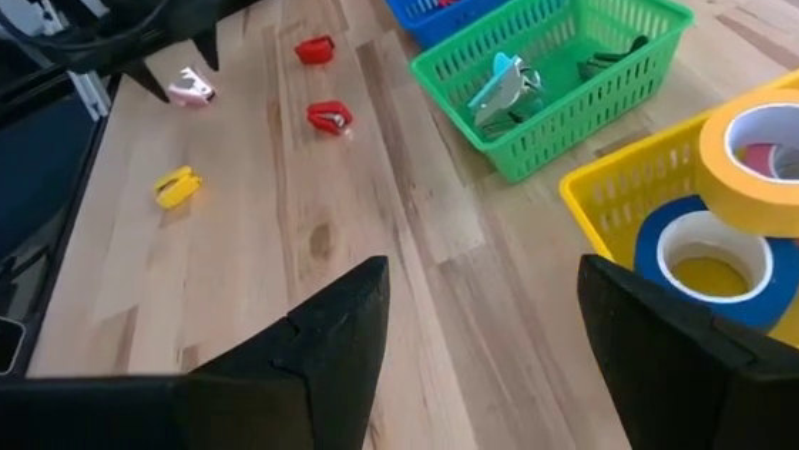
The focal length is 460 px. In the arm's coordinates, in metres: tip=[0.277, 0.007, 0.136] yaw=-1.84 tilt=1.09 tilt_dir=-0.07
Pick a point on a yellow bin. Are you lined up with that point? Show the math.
Yellow bin: pixel (614, 191)
Where the gripper would land if it went straight down: (579, 423)
Error right in the image ≈ 0.041 m
Error up in the image ≈ 0.100 m
Image right, in the arm's axes = (cos(yaw), sin(yaw)) = (cos(-1.84), sin(-1.84)) = (-0.266, -0.964)
Image up, in the arm's axes = (-sin(yaw), cos(yaw)) = (0.964, -0.266)
Move = error right × image right + error up × image up = 0.041 × (-0.266, -0.964) + 0.100 × (0.964, -0.266) = (0.085, -0.066) m
Goal = tip + move = (0.277, 0.007) + (0.085, -0.066) = (0.362, -0.059) m
Length of the move = √(0.085² + (-0.066)²) = 0.108 m
Lined up (within 0.02 m)? 0.108 ≥ 0.02, so no
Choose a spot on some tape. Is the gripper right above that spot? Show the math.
Tape: pixel (772, 207)
Where the gripper would land if it went straight down: (579, 423)
Error right in the image ≈ 0.091 m
Error up in the image ≈ 0.051 m
Image right, in the arm's axes = (cos(yaw), sin(yaw)) = (cos(-1.84), sin(-1.84)) = (-0.266, -0.964)
Image up, in the arm's axes = (-sin(yaw), cos(yaw)) = (0.964, -0.266)
Move = error right × image right + error up × image up = 0.091 × (-0.266, -0.964) + 0.051 × (0.964, -0.266) = (0.025, -0.101) m
Goal = tip + move = (0.277, 0.007) + (0.025, -0.101) = (0.302, -0.094) m
Length of the move = √(0.025² + (-0.101)²) = 0.104 m
Lined up (within 0.02 m)? 0.104 ≥ 0.02, so no
